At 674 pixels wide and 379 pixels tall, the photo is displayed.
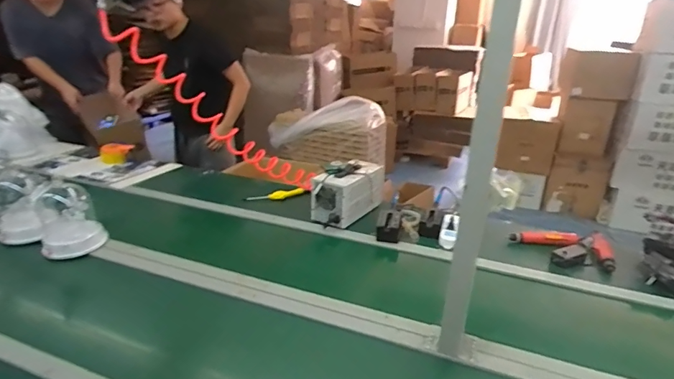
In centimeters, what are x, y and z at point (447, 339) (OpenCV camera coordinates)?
(22.1, 30.1, 83.3)

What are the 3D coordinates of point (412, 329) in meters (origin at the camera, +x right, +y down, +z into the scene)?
(0.165, 0.306, 0.916)

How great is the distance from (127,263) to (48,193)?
265mm

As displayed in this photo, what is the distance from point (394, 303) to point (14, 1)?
7.057ft

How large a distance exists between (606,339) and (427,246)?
53.7 centimetres

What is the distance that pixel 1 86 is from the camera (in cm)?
217.1

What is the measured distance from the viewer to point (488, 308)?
1183 millimetres

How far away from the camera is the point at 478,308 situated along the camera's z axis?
1.19 metres

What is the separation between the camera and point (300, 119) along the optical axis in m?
2.13

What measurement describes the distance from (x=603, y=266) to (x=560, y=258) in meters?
0.14

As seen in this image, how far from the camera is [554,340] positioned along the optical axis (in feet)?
3.75

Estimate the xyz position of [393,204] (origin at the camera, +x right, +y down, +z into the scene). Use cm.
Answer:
(18.7, 5.1, 138.5)

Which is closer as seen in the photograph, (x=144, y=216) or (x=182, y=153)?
(x=144, y=216)

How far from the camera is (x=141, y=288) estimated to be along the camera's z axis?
1.23 m

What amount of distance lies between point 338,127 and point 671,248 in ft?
4.59

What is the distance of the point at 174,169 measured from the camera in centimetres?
187.1

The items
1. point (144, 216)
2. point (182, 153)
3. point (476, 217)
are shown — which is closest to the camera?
point (476, 217)

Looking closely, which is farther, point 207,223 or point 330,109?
point 330,109

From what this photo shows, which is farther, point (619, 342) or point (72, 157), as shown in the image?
point (72, 157)

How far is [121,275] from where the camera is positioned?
46.67 inches

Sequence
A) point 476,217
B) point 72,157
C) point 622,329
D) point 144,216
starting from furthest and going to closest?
point 72,157
point 144,216
point 622,329
point 476,217

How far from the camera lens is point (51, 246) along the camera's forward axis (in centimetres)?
110.1

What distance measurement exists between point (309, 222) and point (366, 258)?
22.3 centimetres
